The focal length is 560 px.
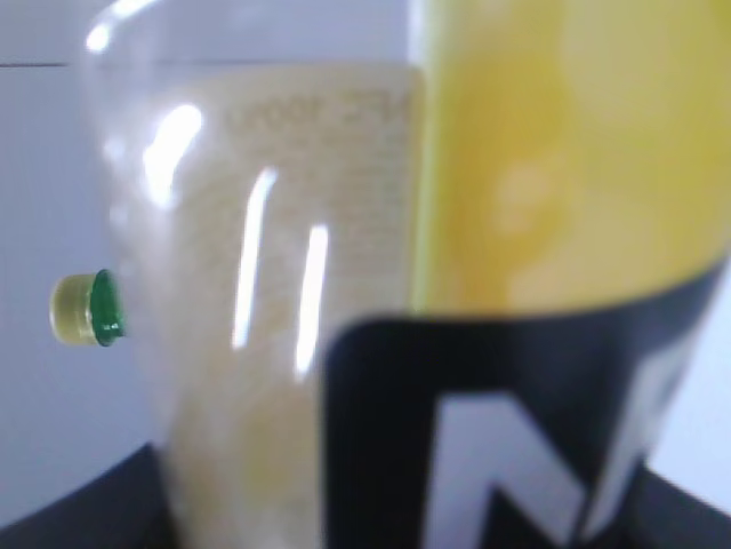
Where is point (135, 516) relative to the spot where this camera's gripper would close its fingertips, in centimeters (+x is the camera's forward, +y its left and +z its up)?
(-5.3, 3.0, 0.2)

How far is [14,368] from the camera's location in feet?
1.11

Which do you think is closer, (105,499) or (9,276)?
(105,499)

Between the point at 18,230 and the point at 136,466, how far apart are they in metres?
0.28

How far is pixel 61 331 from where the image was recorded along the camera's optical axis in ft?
0.75

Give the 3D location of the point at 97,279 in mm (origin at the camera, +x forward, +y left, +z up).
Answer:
(239, 115, -9)

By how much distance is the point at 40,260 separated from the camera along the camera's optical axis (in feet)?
1.02

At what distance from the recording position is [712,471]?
0.15 meters

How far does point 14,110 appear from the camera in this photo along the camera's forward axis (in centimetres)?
28.7

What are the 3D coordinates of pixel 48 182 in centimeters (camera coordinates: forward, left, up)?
(29.6, 16.8, 4.0)

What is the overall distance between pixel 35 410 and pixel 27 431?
0.01m

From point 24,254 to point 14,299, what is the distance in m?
0.03

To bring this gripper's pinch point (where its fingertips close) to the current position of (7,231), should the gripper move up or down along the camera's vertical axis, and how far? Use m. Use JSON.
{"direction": "up", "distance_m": 0.047}

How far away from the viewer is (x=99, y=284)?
0.24 m

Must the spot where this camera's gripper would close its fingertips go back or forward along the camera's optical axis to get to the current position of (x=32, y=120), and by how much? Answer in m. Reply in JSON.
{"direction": "forward", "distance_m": 0.167}

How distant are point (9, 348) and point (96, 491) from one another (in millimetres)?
318

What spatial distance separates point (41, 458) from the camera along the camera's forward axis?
12.86 inches

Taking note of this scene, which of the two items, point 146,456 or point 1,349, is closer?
point 146,456

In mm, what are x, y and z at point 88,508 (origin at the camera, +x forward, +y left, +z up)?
(69, 34, -30)

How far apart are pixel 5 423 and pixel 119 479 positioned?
318mm

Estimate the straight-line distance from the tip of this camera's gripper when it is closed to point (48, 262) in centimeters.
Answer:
26.1

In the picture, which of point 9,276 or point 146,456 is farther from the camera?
point 9,276

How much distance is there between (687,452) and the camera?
0.16m

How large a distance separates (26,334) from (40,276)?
0.143 ft

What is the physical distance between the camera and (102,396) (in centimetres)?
33.7
